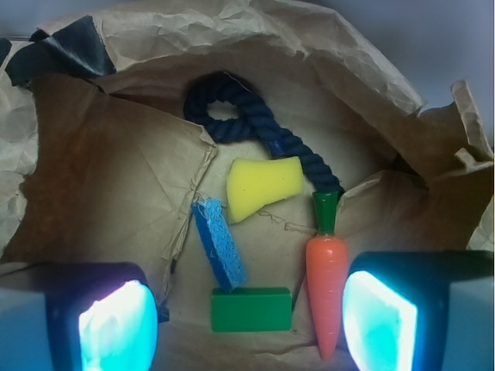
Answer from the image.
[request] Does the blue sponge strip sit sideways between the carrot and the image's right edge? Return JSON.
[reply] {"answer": "no"}
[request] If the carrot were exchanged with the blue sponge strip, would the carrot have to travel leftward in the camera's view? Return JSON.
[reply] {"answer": "yes"}
